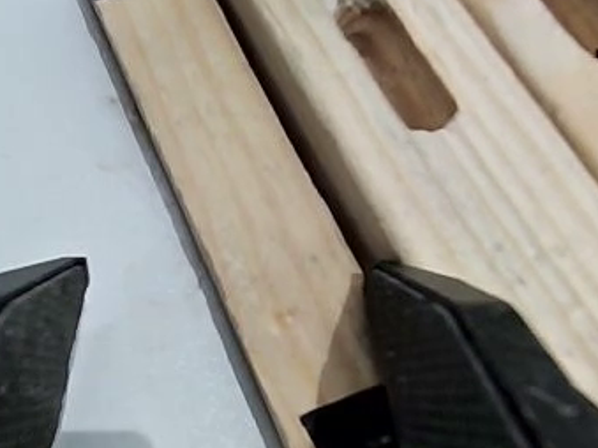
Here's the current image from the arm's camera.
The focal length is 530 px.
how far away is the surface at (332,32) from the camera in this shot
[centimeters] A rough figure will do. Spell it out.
eleven centimetres
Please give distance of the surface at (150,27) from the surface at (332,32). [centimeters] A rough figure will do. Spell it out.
four centimetres
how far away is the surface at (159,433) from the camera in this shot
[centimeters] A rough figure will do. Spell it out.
ten centimetres
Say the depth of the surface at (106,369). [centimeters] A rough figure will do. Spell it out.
ten centimetres
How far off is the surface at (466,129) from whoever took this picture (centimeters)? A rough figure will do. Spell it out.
eleven centimetres
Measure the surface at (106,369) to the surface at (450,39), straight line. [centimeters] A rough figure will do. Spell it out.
ten centimetres
